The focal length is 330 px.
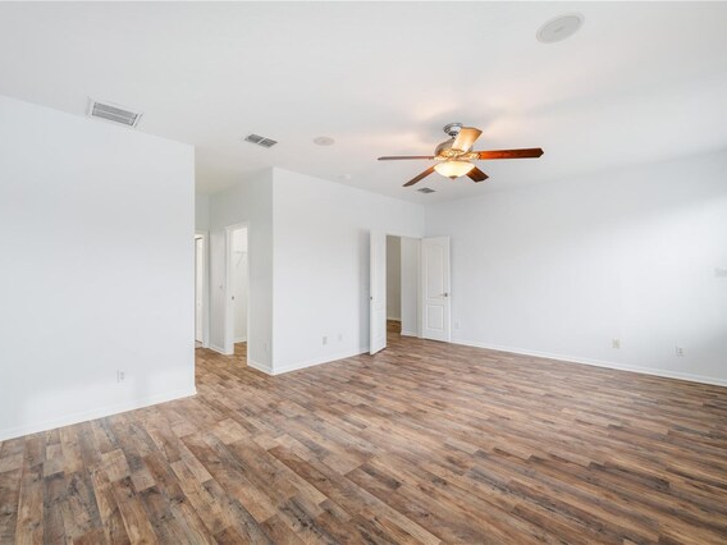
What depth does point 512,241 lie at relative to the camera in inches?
231

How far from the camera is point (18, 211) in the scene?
2642 millimetres

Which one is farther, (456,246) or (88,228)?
(456,246)

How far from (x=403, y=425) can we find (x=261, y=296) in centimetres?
267

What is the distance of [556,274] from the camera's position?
5.42 meters

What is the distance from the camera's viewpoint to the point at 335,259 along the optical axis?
206 inches

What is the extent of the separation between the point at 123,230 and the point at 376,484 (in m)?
3.21

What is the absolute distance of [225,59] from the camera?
88.0 inches

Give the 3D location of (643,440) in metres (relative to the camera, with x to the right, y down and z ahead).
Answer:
(2.26, 1.37, 2.76)

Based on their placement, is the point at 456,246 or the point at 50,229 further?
the point at 456,246

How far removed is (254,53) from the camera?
2.17 m

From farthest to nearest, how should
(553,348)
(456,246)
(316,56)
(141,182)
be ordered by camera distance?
(456,246) → (553,348) → (141,182) → (316,56)

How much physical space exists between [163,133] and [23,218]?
56.2 inches

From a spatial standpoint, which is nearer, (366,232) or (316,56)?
(316,56)

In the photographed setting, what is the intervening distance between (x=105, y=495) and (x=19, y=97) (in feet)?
10.4

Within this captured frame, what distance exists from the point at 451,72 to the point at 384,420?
9.64 feet

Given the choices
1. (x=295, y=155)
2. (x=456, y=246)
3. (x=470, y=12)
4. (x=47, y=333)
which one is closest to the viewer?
(x=470, y=12)

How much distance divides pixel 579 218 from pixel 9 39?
254 inches

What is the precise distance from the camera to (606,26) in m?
2.03

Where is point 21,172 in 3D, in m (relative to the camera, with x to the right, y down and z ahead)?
(-2.90, -0.85, 2.66)

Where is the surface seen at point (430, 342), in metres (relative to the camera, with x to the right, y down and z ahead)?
(1.31, 1.39, 6.59)

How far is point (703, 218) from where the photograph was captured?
14.2ft

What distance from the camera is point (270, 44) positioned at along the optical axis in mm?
2098
